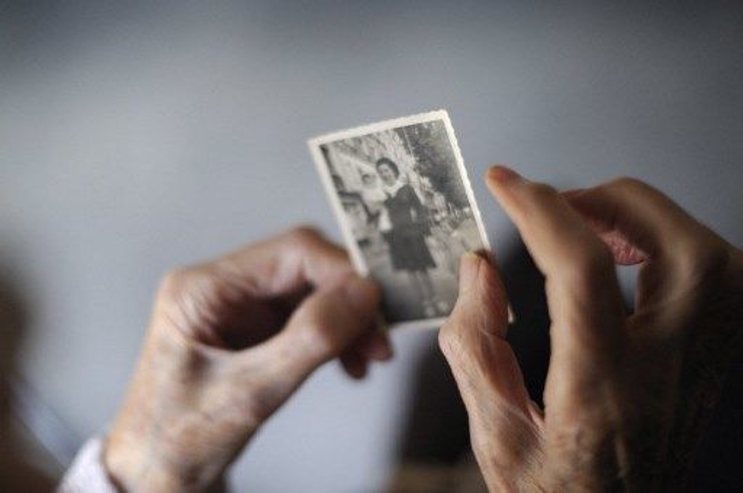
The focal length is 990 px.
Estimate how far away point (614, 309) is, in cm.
31.4
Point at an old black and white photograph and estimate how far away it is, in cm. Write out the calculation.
Position in the image: (402, 212)
Edges: (376, 125), (437, 325)
Apparent size = √((437 − 376)² + (325 − 125)²) = 209 px
Actual size ≈ 8.3 cm
Distance from the camera = focal length × actual size ÷ apparent size = 990 × 8.3 ÷ 209 = 39.3 cm
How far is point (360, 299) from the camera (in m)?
0.430
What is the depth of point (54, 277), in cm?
54.6
